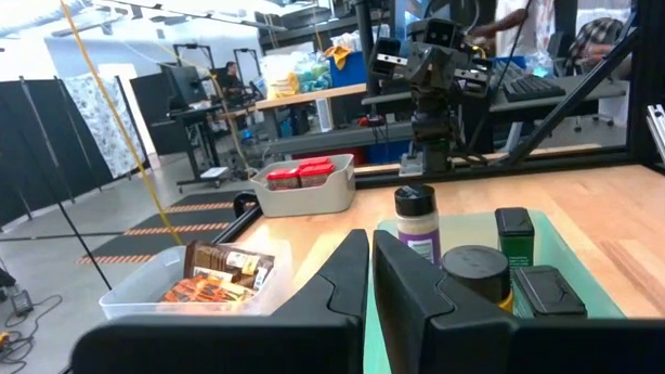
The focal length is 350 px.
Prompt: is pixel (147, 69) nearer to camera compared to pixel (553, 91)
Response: No.

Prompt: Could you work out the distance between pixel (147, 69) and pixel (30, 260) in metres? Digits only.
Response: 3.19

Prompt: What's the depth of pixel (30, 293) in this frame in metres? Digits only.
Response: 2.51

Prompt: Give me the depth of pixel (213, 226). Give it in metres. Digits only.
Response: 3.17

